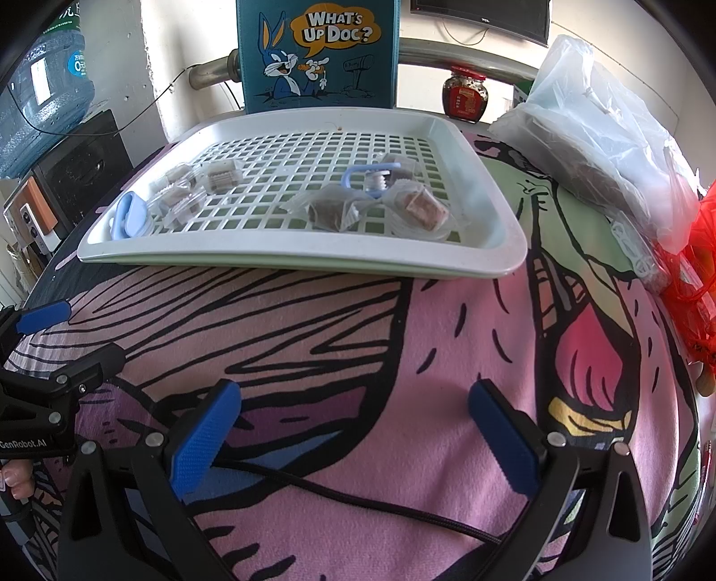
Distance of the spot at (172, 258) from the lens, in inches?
4.6 in

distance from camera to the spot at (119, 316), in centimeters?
13.6 cm

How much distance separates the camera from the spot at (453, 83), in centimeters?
33.3 cm

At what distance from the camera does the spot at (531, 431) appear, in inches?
2.6 in

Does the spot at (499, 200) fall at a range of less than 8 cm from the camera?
No

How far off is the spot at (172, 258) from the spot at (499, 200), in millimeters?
189 mm

